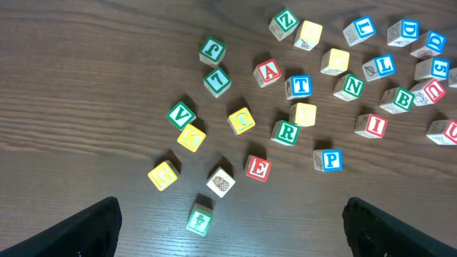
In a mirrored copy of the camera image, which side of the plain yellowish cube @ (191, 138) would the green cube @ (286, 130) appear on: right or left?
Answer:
left
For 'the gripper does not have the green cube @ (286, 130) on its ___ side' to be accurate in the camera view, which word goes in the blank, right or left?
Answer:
left
